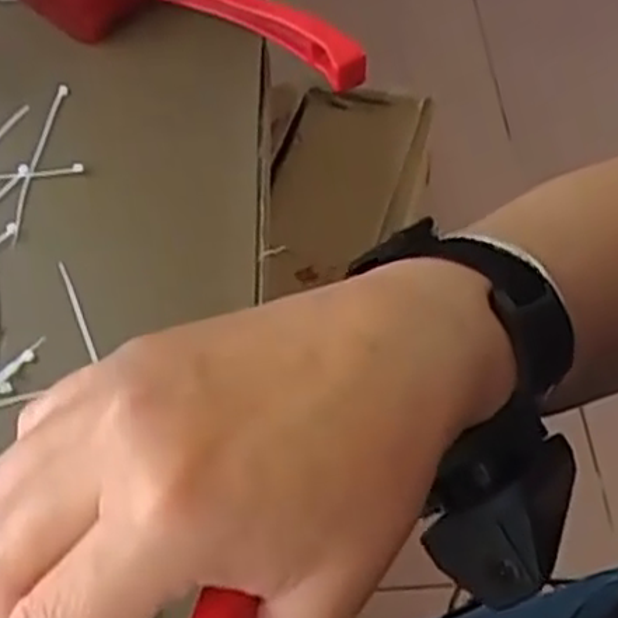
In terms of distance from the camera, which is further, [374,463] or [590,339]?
[590,339]

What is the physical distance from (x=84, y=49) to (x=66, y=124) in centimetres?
4.5

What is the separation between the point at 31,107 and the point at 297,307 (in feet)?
1.18

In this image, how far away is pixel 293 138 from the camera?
108.1cm

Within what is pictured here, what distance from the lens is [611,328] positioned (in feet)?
1.07

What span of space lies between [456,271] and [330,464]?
0.08 metres

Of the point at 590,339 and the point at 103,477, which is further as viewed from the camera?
the point at 590,339

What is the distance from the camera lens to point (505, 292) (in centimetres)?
25.5

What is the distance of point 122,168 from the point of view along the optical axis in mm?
580

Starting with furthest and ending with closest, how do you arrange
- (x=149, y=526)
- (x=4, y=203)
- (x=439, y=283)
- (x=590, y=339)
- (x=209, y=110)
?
(x=209, y=110) > (x=4, y=203) > (x=590, y=339) > (x=439, y=283) > (x=149, y=526)

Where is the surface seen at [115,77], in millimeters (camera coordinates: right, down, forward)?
(-117, -140, 547)

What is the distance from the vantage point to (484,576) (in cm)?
24.9

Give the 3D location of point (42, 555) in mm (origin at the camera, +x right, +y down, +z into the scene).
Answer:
(-57, 52, 197)

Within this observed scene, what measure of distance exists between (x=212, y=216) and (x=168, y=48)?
0.411 ft

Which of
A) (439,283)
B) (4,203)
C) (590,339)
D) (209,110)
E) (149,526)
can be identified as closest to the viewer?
(149,526)

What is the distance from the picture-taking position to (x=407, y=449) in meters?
0.21

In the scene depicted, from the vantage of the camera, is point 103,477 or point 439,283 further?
point 439,283

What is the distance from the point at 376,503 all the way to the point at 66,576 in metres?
0.07

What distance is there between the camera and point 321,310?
23.0cm

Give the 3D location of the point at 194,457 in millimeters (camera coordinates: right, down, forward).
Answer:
(-24, 31, 190)

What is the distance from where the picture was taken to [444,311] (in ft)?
0.76

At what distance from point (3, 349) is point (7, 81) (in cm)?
20.1

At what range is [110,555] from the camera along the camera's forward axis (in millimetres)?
188
